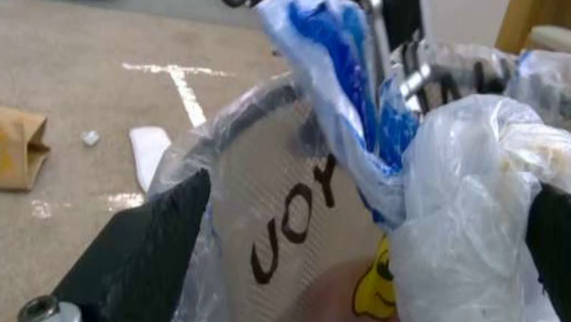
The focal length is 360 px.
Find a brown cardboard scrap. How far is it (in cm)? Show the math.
Pixel: (4, 146)
Endpoints: (10, 107), (10, 190)
Size in pixels = 190 - 107 = 83 px
True size ≈ 14.9 cm
Distance = focal length * true size / size in pixels = 360 * 14.9 / 83 = 64.6 cm
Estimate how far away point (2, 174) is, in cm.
64.5
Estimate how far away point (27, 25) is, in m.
1.201
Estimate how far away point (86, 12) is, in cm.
141.4
